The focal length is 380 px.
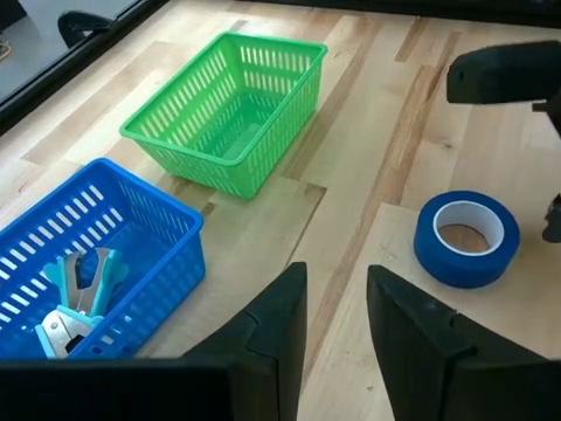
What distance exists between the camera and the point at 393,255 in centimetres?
25.5

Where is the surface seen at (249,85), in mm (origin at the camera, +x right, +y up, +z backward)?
(-31, 127, -390)

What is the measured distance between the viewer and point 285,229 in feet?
0.930

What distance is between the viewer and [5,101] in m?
0.431

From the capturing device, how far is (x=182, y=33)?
49.8cm

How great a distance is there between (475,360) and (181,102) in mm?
327

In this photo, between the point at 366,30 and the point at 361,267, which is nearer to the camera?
the point at 361,267

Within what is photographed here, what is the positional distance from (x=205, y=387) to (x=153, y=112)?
1.022 feet

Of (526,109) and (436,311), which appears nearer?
(436,311)

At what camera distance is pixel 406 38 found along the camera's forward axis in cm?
41.2

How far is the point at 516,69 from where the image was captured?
0.561ft

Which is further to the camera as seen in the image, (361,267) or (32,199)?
(32,199)

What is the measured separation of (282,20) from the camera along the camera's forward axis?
0.479m

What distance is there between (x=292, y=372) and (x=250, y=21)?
49.9 cm

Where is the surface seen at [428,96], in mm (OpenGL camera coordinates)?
(139, 107, -347)

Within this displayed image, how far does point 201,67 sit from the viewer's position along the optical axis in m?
0.349

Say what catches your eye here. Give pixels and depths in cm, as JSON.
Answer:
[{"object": "blue tape", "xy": [465, 237], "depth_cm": 25.1}]

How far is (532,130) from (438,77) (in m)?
0.103
